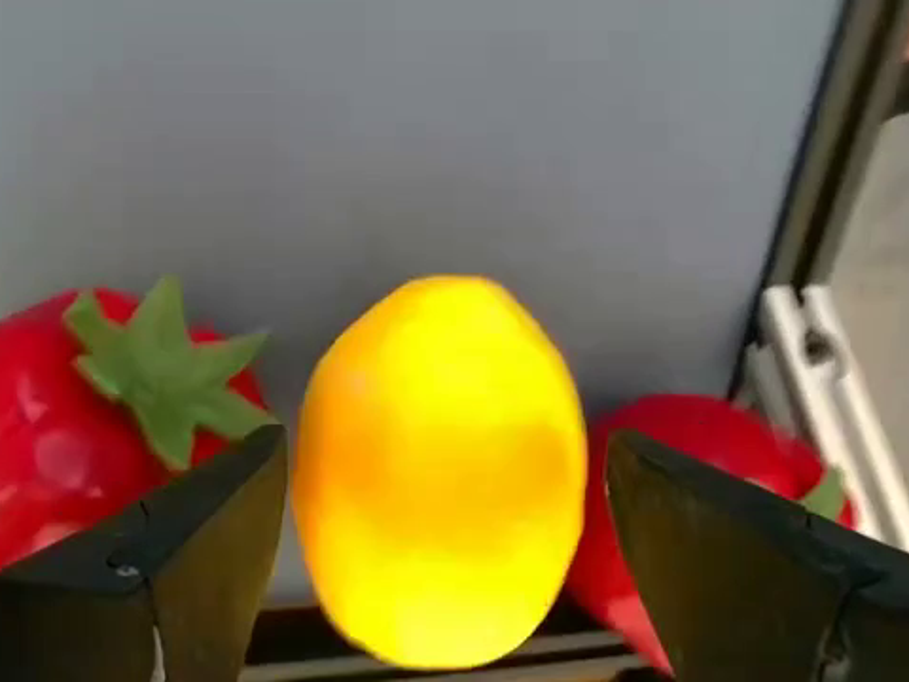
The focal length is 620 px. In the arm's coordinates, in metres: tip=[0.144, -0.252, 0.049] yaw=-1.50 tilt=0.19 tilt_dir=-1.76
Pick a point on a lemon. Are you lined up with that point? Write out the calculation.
Lemon: at (436, 465)
Going straight down, the gripper lands at: (427, 454)
Gap right in the picture ≈ 0.000 m
Gap up in the picture ≈ 0.000 m
Picture right, in the arm's axes = (cos(yaw), sin(yaw)) = (cos(-1.50), sin(-1.50)) = (0.071, -0.997)
Picture up, in the arm's axes = (-sin(yaw), cos(yaw)) = (0.997, 0.071)
Move = gap right × picture right + gap up × picture up = 0.000 × (0.071, -0.997) + 0.000 × (0.997, 0.071) = (0.000, 0.000) m
New position = tip + move = (0.144, -0.252) + (0.000, 0.000) = (0.144, -0.252) m
Distance to move = √(0.000² + 0.000²) = 0.000 m
Lined up (within 0.02 m)? 0.000 < 0.02, so yes
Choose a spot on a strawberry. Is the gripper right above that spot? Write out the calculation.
Strawberry: at (71, 434)
Going straight down, the gripper lands at: (427, 454)
Gap right in the picture ≈ -0.061 m
Gap up in the picture ≈ 0.008 m
Picture right, in the arm's axes = (cos(yaw), sin(yaw)) = (cos(-1.50), sin(-1.50)) = (0.071, -0.997)
Picture up, in the arm's axes = (-sin(yaw), cos(yaw)) = (0.997, 0.071)
Move = gap right × picture right + gap up × picture up = -0.061 × (0.071, -0.997) + 0.008 × (0.997, 0.071) = (0.004, 0.061) m
New position = tip + move = (0.144, -0.252) + (0.004, 0.061) = (0.148, -0.191) m
Distance to move = √(0.004² + 0.061²) = 0.061 m
Lined up (within 0.02 m)? 0.061 ≥ 0.02, so no
